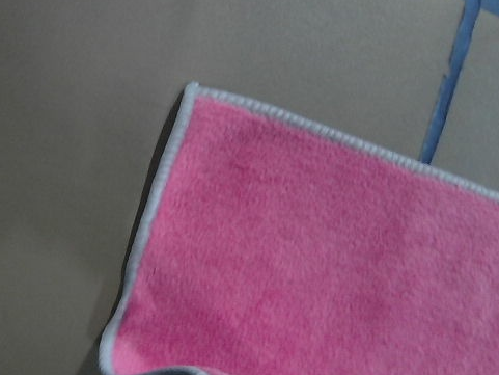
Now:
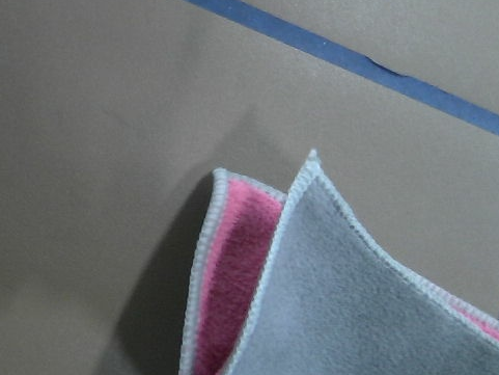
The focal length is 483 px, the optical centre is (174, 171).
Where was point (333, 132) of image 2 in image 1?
out of view
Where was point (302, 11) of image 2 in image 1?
out of view
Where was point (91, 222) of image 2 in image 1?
[32, 48]
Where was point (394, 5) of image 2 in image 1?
out of view
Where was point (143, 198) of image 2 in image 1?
[79, 28]
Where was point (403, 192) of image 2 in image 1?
[326, 33]
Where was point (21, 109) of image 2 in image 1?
out of view
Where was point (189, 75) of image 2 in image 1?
out of view
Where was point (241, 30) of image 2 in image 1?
out of view
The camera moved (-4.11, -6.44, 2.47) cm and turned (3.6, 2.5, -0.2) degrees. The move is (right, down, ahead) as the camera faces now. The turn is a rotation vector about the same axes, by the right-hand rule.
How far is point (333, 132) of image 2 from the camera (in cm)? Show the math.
Match in image 1: out of view, so can't triangulate
Depth ~ 22.3 cm
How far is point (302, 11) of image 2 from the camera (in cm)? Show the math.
Match in image 1: out of view, so can't triangulate
Depth ~ 22.3 cm
